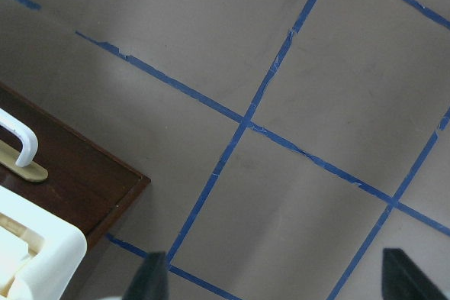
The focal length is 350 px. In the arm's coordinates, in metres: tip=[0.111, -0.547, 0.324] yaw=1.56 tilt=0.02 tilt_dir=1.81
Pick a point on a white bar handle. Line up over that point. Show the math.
White bar handle: pixel (11, 123)
Where the gripper would land: (253, 149)
Error right in the picture ≈ -0.221 m
Error up in the picture ≈ 0.054 m
Picture right, in the arm's axes = (cos(yaw), sin(yaw)) = (cos(1.56), sin(1.56)) = (0.011, 1.000)
Picture up, in the arm's axes = (-sin(yaw), cos(yaw)) = (-1.000, 0.011)
Move = error right * picture right + error up * picture up = -0.221 * (0.011, 1.000) + 0.054 * (-1.000, 0.011) = (-0.056, -0.220) m
Goal = tip + move = (0.111, -0.547) + (-0.056, -0.220) = (0.055, -0.767) m
Length of the move = sqrt((-0.056)^2 + (-0.220)^2) = 0.227 m
Lined up already (within 0.02 m)? 0.227 >= 0.02, so no
